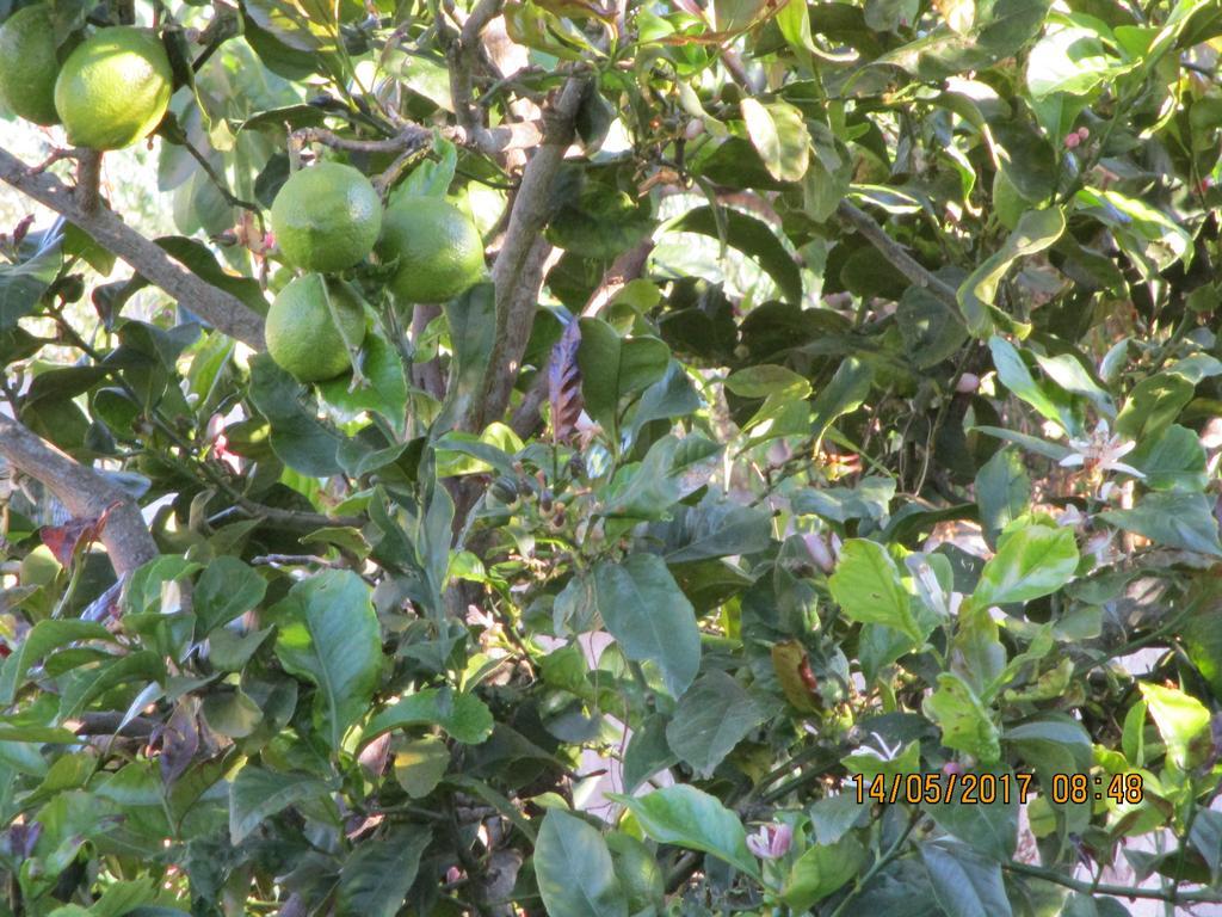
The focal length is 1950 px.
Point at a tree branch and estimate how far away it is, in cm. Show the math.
Pixel: (524, 259)
Opposite edges: (480, 428), (568, 79)
Span in the image = √((568 − 480)² + (428 − 79)²) = 360 px
Physical span ≈ 21.5 cm
Depth = focal length × physical span / span in the image = 1950 × 21.5 / 360 = 116.5 cm
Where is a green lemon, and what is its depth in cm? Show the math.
Pixel: (113, 88)
Opposite edges: (73, 146), (152, 32)
Span in the image = √((152 − 73)² + (146 − 32)²) = 139 px
Physical span ≈ 7.5 cm
Depth = focal length × physical span / span in the image = 1950 × 7.5 / 139 = 105.2 cm
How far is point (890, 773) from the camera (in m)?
0.960
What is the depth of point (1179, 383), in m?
1.091
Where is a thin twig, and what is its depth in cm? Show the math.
Pixel: (900, 257)
Opposite edges: (840, 203), (964, 322)
Span in the image = √((964 − 840)² + (322 − 203)²) = 172 px
Physical span ≈ 11.5 cm
Depth = focal length × physical span / span in the image = 1950 × 11.5 / 172 = 130.4 cm
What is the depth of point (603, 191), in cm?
121.5
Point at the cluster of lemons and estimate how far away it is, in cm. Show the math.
Pixel: (340, 242)
Opposite edges: (264, 333), (448, 203)
Span in the image = √((448 − 264)² + (333 − 203)²) = 225 px
Physical span ≈ 11.0 cm
Depth = focal length × physical span / span in the image = 1950 × 11.0 / 225 = 95.3 cm
